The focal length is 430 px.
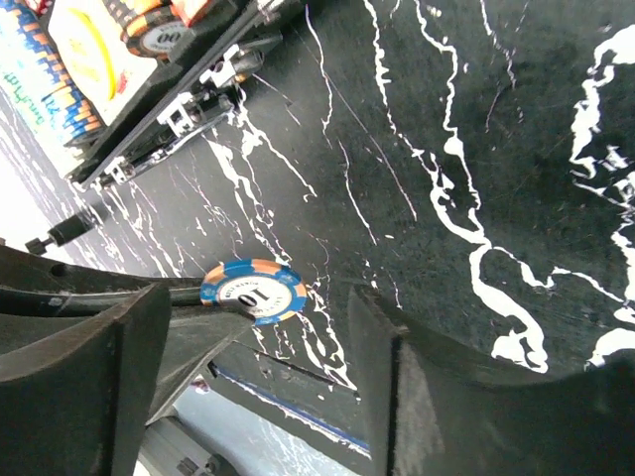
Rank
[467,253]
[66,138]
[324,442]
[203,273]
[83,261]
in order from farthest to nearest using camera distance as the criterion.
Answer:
[83,261], [324,442], [203,273], [66,138], [467,253]

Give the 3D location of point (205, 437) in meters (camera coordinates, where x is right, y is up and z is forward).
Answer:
(-0.212, -0.378, 0.790)

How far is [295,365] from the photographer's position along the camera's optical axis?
13.82 inches

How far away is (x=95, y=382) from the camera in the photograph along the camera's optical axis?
0.09 meters

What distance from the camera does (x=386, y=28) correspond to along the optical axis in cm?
15.1

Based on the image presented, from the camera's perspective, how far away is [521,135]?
144 mm

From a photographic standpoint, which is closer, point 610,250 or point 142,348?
point 142,348

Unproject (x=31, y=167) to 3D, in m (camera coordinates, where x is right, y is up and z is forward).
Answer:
(-0.383, 0.095, 0.541)

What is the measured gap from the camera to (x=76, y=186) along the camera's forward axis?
1.528 feet

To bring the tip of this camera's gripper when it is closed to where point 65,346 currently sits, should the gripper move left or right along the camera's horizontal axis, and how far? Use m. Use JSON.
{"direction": "left", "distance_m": 0.031}

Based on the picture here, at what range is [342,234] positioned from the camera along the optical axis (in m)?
0.22

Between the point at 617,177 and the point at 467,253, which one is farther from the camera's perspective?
the point at 467,253

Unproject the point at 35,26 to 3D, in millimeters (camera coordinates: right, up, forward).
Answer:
(-172, 129, 246)

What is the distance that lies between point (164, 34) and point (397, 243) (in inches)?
5.26

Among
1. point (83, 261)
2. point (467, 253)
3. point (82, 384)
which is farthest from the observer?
point (83, 261)

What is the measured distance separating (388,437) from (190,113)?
0.493ft

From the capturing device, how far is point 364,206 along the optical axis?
0.671 feet

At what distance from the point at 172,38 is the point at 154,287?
0.344ft

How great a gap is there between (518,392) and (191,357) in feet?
0.48

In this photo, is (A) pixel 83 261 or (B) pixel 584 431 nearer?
(B) pixel 584 431

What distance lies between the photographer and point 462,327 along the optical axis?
208 mm

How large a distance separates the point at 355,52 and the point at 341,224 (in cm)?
8.6

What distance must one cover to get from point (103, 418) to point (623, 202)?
155 millimetres

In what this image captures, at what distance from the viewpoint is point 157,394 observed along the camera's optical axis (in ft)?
0.58

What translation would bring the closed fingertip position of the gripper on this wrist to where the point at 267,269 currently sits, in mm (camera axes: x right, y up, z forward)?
(4, 8, 1)

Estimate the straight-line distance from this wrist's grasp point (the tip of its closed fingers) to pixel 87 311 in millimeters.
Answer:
72

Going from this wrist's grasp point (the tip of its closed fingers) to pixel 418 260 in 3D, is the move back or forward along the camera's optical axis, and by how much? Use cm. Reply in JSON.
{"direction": "forward", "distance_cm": 5.4}
